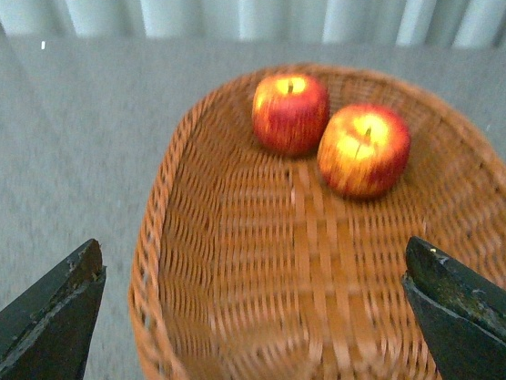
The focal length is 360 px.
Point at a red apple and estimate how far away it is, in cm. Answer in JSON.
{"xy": [290, 113], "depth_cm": 29.4}
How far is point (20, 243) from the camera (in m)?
0.312
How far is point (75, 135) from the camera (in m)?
0.423
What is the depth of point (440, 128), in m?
0.293
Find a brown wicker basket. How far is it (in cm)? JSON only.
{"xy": [266, 275], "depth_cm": 26.0}
